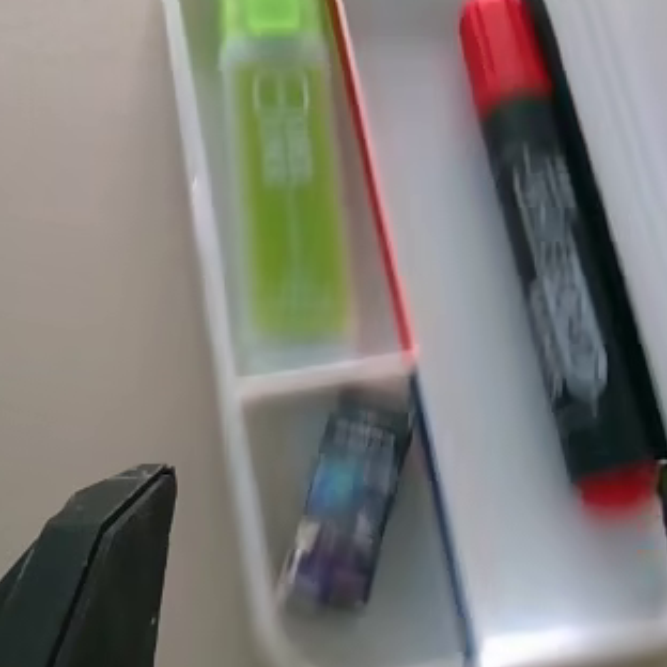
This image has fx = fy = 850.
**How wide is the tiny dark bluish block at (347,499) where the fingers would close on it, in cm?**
Around 1.7 centimeters across.

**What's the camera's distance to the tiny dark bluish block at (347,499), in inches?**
Depth: 6.4 inches.

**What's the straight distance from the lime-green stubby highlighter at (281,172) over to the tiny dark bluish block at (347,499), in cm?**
About 7.3 centimeters.

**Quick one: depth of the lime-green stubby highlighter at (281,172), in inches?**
Maybe 7.1 inches.

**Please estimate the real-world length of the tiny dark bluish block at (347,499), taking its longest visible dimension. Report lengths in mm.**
Best guess, 43 millimeters.

